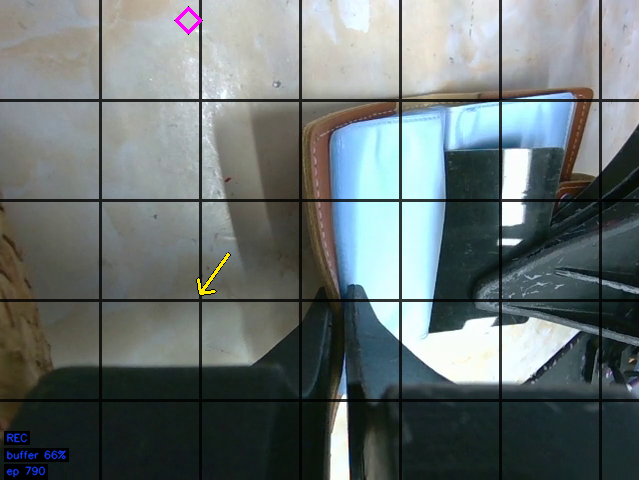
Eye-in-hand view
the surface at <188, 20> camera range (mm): 109
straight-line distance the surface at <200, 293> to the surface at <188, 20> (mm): 75
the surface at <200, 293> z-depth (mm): 133
